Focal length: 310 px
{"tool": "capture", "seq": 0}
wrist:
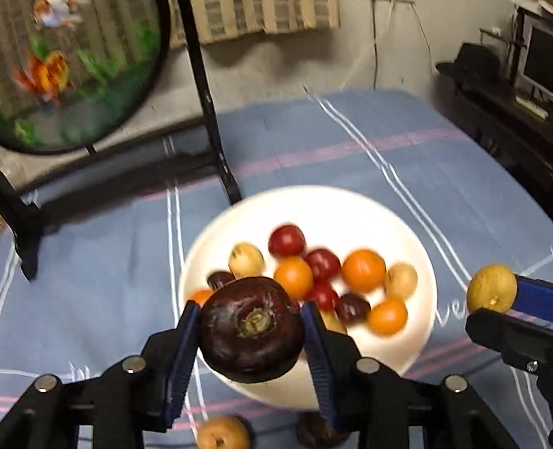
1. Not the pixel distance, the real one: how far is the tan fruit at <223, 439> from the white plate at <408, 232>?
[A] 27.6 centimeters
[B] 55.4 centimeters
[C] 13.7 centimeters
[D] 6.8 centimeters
A
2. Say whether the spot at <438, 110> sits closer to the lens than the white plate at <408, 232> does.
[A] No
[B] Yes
A
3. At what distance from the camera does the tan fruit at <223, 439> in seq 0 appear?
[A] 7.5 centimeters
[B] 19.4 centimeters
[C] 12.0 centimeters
B
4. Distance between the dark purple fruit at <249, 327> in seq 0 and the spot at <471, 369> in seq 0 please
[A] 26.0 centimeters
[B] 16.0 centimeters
A
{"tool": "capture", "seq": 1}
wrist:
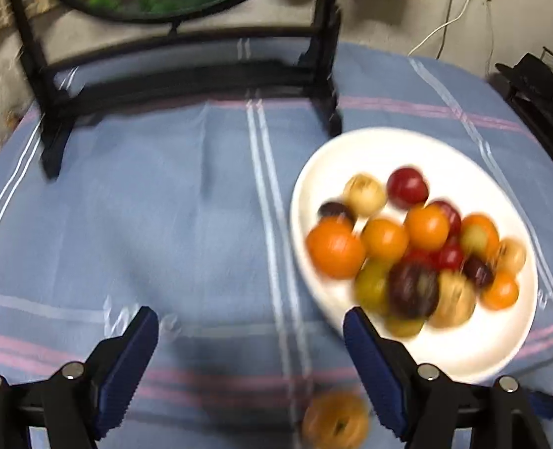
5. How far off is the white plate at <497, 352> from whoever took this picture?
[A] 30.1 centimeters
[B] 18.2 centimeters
B
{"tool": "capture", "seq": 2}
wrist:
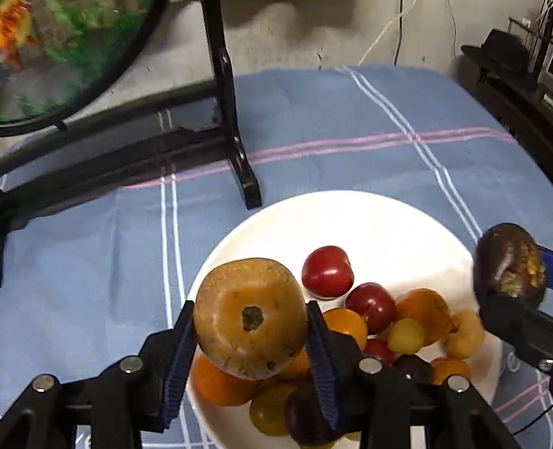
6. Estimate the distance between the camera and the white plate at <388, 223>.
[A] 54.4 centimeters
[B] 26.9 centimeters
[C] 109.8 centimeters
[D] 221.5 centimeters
B
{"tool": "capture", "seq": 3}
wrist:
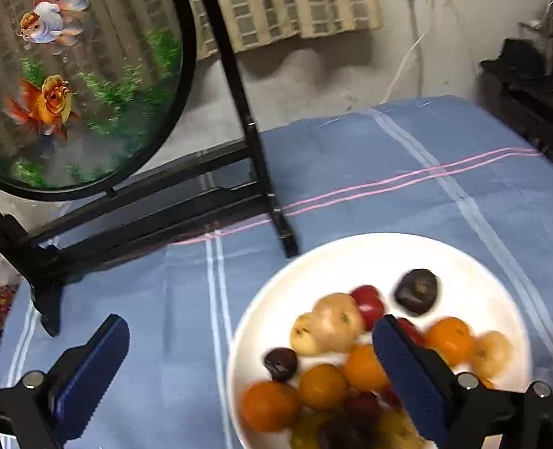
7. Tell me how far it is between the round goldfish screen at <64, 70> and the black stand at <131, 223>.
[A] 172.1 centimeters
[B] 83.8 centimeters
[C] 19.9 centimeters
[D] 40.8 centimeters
C
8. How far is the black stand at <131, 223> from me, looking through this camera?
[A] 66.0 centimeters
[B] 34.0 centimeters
B
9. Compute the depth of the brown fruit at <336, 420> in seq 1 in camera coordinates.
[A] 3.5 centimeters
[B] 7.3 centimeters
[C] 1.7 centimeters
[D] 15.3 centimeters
D
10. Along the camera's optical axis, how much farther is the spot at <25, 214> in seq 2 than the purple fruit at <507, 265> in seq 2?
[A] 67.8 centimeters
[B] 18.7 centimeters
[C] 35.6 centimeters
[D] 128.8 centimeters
B
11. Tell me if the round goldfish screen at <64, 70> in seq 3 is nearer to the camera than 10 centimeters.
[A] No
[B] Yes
A
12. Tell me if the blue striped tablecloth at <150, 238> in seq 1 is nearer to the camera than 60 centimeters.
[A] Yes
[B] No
A
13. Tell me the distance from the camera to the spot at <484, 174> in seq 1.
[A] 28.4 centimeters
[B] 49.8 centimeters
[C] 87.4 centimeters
A
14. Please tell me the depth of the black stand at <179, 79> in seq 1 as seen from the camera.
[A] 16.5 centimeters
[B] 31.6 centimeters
B
